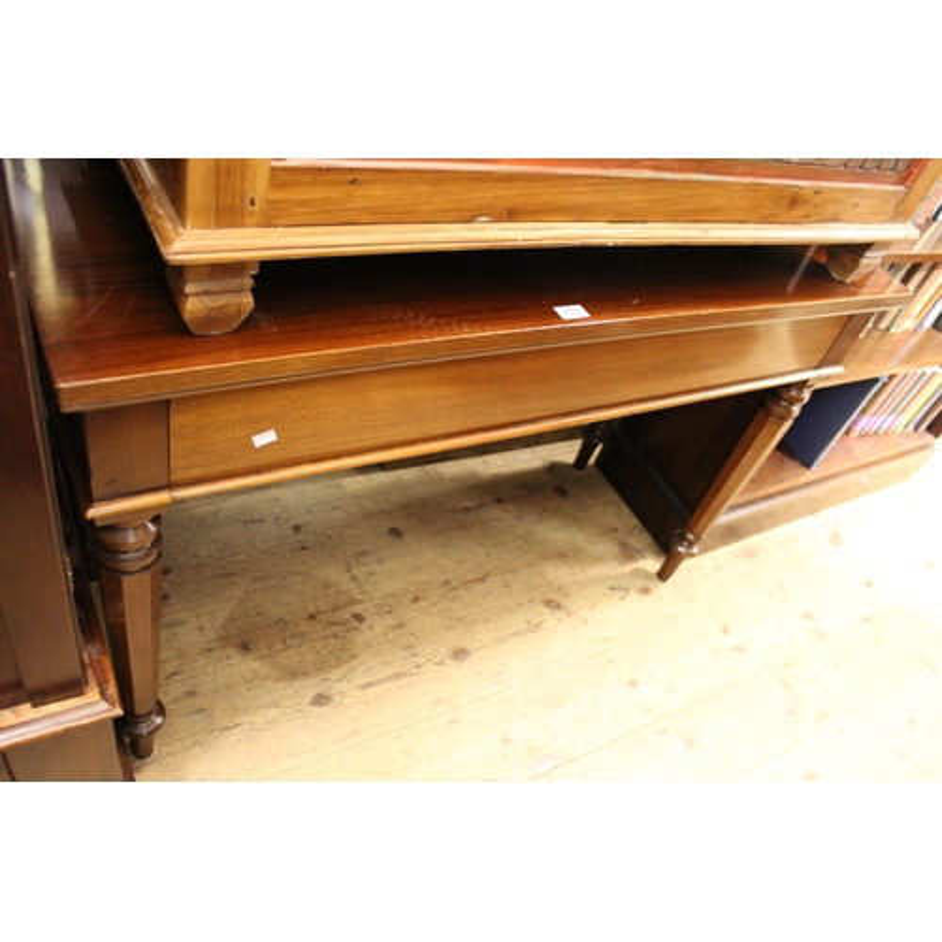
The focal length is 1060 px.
the turned table leg at (x=134, y=622) to pixel (x=762, y=682) straight line (m) = 1.42
the drawer front at (x=475, y=396) to the book at (x=828, y=419) straight line (m) = 1.34
the pine furniture at (x=500, y=210) to the mahogany console table at (x=387, y=364) straight line (m) = 0.24
pixel (x=70, y=227) to pixel (x=925, y=485) straight line (m) = 2.66
